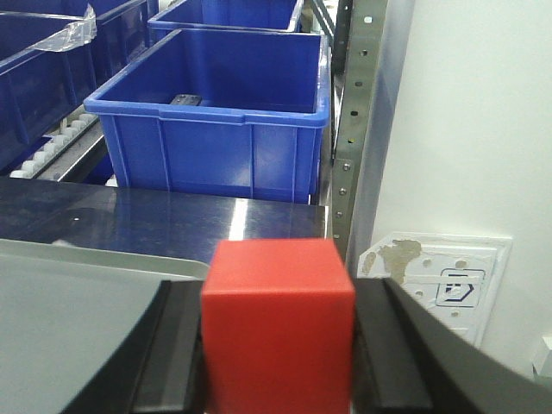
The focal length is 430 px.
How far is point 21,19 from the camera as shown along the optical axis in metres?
1.003

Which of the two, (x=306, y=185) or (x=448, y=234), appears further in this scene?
(x=448, y=234)

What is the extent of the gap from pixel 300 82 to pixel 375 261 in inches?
17.37

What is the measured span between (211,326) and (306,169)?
1.807ft

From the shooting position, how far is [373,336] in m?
0.092

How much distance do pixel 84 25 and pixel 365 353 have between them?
936mm

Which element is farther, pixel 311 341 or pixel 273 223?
pixel 273 223

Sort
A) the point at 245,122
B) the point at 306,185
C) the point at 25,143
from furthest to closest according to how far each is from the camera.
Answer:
the point at 25,143 > the point at 306,185 > the point at 245,122

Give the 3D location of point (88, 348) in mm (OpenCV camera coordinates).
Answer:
(-162, 134, 374)

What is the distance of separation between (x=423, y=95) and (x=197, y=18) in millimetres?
786

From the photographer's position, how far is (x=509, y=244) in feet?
2.874

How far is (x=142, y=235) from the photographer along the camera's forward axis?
0.548 metres

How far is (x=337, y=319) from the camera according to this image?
0.304 feet

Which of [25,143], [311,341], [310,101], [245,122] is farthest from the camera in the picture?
[310,101]

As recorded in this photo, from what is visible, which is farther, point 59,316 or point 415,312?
point 59,316

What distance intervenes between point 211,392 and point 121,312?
1.168 ft

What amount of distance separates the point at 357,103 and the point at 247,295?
66.1 cm

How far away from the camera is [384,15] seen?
0.655 m

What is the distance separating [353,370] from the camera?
0.094m

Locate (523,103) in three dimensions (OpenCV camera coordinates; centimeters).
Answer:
(43.4, -15.7, 75.4)

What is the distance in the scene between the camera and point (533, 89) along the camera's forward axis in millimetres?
741

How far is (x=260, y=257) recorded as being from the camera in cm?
10.9

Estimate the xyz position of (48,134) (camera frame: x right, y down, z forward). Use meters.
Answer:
(-0.459, -0.118, 0.871)
